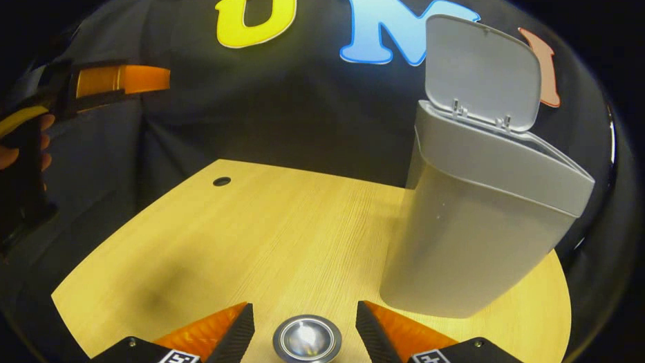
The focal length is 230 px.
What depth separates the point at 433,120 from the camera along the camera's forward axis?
0.492 feet

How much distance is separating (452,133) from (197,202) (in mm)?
526

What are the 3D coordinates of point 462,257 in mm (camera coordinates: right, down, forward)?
(145, 80, 178)

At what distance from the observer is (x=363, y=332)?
0.11 meters

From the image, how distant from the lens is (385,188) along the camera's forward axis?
0.53m

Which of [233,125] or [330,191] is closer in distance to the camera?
[330,191]

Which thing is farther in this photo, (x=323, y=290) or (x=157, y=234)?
(x=157, y=234)

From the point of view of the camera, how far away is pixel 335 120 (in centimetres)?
51.3

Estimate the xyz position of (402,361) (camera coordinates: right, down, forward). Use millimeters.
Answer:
(38, 86, 60)

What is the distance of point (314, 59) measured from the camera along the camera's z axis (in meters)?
0.44

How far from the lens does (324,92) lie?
0.48 m

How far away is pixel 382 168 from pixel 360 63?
29.3cm

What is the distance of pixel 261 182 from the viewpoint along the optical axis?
557 millimetres

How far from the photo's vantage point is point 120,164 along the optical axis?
2.137ft

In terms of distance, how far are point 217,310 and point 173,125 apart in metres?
0.69

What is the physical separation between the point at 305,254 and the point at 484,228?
0.913 ft

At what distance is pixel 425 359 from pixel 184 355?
102 mm

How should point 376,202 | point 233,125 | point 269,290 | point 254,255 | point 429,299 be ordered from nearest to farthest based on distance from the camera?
point 429,299
point 269,290
point 254,255
point 376,202
point 233,125

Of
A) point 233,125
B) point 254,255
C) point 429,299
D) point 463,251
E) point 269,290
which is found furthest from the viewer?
point 233,125

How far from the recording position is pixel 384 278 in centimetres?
28.2

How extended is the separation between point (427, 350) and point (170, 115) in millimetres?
865

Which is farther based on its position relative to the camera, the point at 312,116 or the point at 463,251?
the point at 312,116

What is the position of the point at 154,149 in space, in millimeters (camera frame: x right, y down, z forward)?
(-636, -173, 664)
